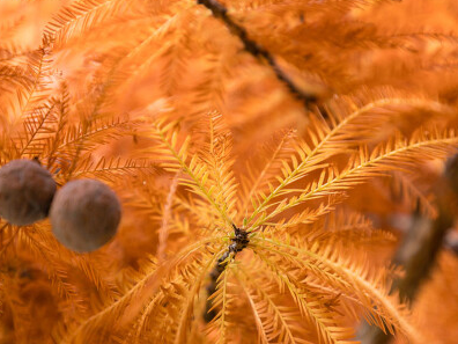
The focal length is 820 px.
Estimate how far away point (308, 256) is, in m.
0.296
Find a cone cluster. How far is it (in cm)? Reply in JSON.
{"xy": [63, 206], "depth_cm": 27.9}
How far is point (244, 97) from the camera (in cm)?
45.5
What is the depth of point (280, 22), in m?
0.367
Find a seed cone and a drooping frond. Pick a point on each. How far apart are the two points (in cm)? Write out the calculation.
Seed cone: at (85, 214), depth ≈ 27.7 cm
Drooping frond: at (369, 168), depth ≈ 30.1 cm
Offset across the image ≈ 10.1 cm
Depth offset = 30.1 − 27.7 = 2.4 cm
Total distance = √(offset across the image² + depth offset²) = √(10.1² + 2.4²) = 10.4 cm
